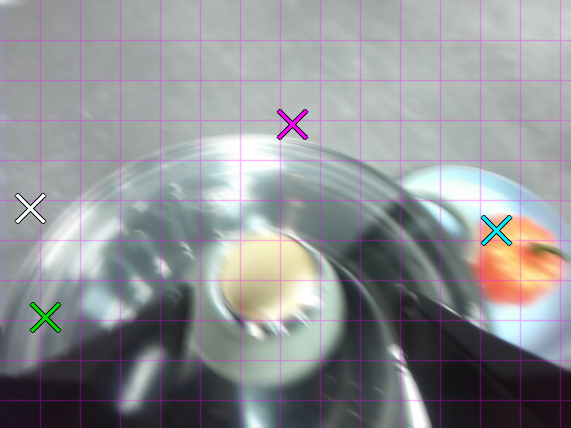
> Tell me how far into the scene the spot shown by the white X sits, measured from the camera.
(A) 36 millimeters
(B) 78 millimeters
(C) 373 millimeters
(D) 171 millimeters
(C)
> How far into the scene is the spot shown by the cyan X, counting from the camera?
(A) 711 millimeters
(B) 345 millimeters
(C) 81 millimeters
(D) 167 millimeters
(B)
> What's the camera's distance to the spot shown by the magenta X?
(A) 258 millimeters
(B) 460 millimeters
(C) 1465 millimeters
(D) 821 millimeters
(B)
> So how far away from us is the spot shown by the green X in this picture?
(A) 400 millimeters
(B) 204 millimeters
(B)
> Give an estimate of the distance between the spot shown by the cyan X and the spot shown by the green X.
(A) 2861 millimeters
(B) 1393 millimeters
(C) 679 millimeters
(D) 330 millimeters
(D)
